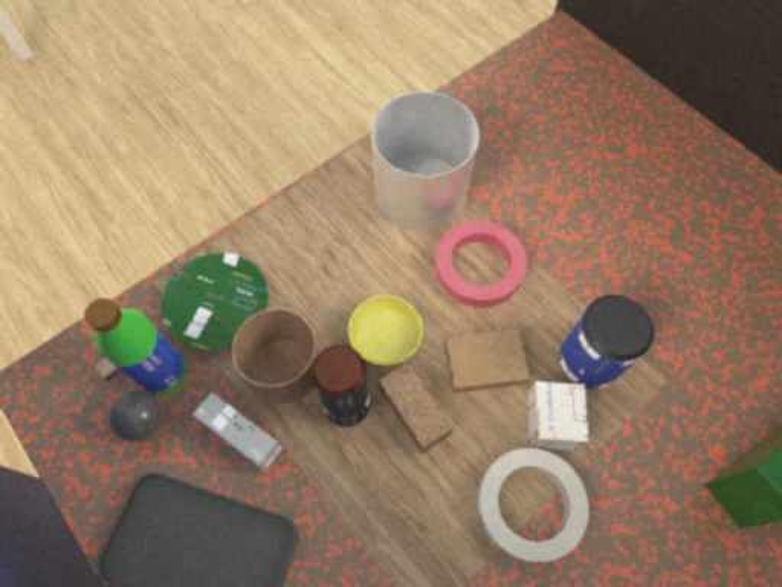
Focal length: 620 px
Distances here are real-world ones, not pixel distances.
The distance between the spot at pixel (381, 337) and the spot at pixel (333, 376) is 16.3 cm.
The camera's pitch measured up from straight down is 26 degrees.
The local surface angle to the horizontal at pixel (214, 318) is 0 degrees.
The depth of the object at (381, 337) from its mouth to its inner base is 1.7 cm.
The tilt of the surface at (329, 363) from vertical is 89 degrees.
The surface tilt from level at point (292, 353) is 0 degrees.
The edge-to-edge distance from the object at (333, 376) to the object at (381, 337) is 2.6 cm.
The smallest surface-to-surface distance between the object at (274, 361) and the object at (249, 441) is 2.9 cm.
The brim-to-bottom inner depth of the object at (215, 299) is 1.1 cm.
